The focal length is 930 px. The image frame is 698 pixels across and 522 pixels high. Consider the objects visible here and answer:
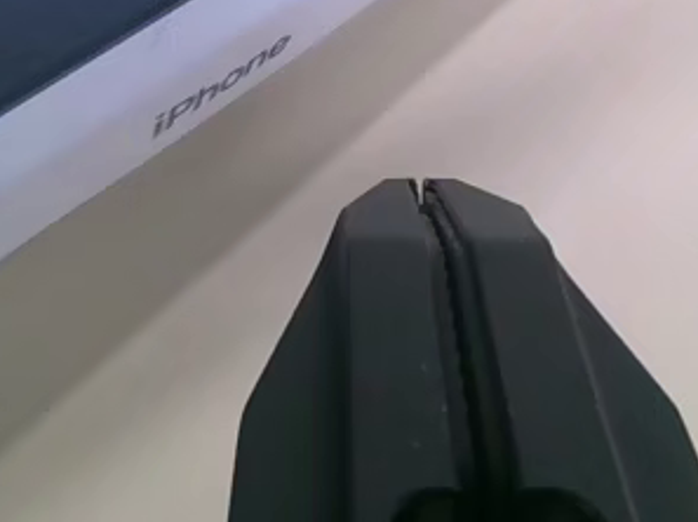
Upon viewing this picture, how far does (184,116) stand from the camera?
5.87 inches

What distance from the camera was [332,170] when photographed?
0.551ft

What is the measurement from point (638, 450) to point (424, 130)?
11.5 cm

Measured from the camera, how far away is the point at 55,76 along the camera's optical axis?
121 millimetres

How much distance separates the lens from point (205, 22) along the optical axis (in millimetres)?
132

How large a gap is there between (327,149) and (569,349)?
106mm

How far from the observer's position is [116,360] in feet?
0.49

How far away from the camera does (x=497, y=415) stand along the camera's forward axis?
2.54 inches

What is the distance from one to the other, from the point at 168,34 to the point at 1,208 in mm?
33

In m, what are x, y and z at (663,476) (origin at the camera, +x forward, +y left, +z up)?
(0.064, -0.021, -0.014)

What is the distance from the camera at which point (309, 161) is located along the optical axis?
0.548 ft

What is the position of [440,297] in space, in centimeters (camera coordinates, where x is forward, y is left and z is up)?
(7.5, -0.7, -0.3)

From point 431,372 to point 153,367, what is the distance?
3.60 inches

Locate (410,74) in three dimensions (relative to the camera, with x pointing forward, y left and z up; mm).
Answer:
(178, -12, 36)

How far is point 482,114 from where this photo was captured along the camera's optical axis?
0.18 metres

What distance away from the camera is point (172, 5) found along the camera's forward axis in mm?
130

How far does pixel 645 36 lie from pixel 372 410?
155mm

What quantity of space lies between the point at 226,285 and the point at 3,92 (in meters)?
0.05
